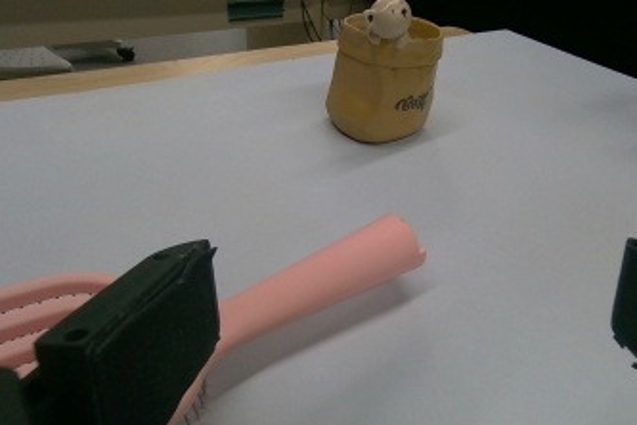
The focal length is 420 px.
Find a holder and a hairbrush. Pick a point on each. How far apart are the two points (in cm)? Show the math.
Holder: pixel (385, 81), depth ≈ 29.0 cm
Hairbrush: pixel (310, 278), depth ≈ 17.4 cm
Gap in the image plane ≈ 12.9 cm
Depth gap = 29.0 - 17.4 = 11.6 cm
Distance = sqrt(gap in the image plane^2 + depth gap^2) = sqrt(12.9^2 + 11.6^2) = 17.3 cm
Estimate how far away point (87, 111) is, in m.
0.306
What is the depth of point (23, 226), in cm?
21.1
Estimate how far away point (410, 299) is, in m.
0.207
